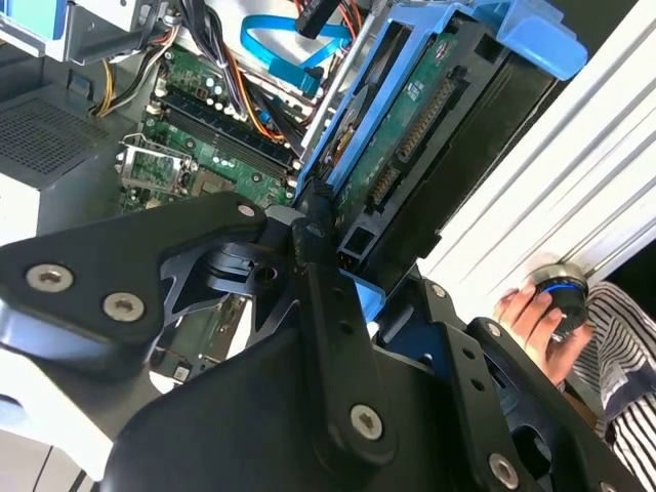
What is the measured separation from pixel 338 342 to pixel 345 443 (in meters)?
0.021

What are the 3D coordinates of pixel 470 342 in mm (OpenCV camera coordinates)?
(36, 25, 101)

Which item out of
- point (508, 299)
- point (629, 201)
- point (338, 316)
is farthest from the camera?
point (508, 299)

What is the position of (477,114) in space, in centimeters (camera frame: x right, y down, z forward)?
(3.8, -3.2, 10.1)

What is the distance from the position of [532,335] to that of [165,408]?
47.3 centimetres

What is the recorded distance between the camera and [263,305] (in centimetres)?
11.1

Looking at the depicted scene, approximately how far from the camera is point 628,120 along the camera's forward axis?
373mm

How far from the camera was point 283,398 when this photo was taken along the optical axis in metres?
0.071

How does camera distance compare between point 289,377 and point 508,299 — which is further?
point 508,299

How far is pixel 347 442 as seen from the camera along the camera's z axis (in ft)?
0.201

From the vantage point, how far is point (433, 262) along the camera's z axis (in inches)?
19.23

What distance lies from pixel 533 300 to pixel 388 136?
1.358 feet

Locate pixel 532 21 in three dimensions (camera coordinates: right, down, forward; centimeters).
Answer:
(4.5, -4.8, 8.7)

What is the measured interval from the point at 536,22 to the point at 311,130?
183 mm

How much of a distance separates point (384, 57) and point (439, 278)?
0.379m

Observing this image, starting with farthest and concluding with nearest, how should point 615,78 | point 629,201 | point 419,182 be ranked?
1. point 629,201
2. point 615,78
3. point 419,182

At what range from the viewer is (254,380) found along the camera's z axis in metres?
0.072

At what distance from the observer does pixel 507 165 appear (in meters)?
0.411

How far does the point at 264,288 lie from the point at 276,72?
5.00 inches

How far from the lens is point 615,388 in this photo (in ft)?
1.836

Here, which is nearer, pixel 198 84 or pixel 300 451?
pixel 300 451

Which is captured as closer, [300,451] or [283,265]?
[300,451]

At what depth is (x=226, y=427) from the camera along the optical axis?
6.2 cm
